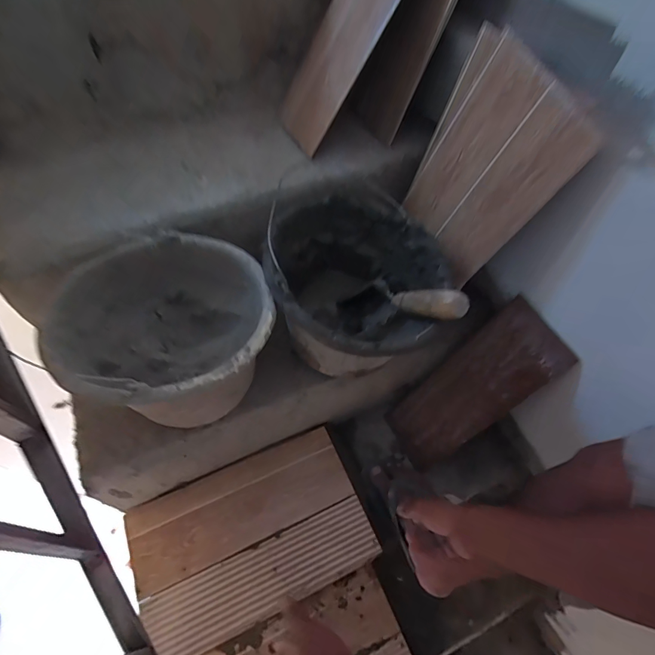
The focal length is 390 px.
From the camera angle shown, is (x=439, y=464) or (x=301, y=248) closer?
(x=301, y=248)

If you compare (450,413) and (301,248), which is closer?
(301,248)

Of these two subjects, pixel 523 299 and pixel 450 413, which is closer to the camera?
pixel 523 299

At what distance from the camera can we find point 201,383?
0.448 metres

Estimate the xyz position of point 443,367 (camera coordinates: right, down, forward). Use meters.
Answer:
(0.229, 0.079, 0.775)

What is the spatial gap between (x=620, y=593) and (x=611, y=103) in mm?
502

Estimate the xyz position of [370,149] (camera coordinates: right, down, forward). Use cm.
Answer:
(7.7, -31.4, 69.6)

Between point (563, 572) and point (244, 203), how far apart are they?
0.623 m

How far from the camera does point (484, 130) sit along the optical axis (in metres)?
0.551

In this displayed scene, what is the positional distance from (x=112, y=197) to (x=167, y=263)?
0.480ft

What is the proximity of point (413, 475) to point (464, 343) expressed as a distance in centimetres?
29.5

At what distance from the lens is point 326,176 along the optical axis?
2.099ft

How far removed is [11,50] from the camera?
0.570 m

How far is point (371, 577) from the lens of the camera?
85.0 centimetres

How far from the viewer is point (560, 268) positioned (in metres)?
0.541

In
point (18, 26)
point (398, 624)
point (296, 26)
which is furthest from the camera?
point (398, 624)

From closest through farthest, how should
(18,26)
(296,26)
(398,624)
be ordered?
1. (18,26)
2. (296,26)
3. (398,624)

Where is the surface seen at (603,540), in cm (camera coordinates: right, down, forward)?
(26.9, 20.8, 38.3)

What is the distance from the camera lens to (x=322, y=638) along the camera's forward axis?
47.1 cm

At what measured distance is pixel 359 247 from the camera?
67.4 centimetres

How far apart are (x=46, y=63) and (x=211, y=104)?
0.244m

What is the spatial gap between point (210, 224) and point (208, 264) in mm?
69

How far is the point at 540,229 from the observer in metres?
0.543
